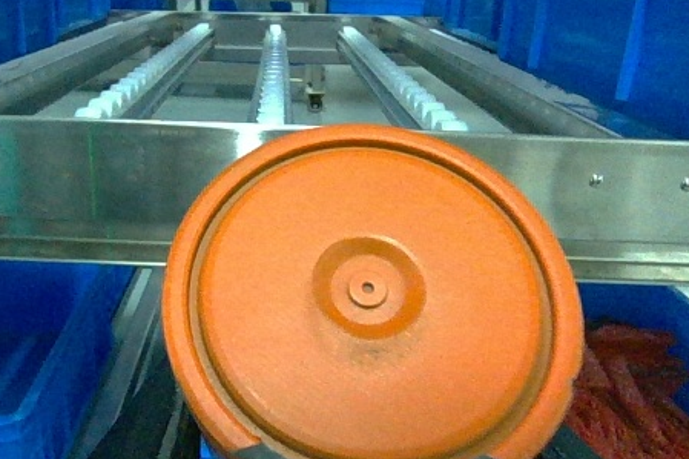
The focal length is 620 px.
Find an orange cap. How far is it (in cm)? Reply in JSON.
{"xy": [373, 320], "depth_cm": 6.6}
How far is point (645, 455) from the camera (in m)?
0.780
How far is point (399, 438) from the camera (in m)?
0.063
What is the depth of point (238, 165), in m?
0.070
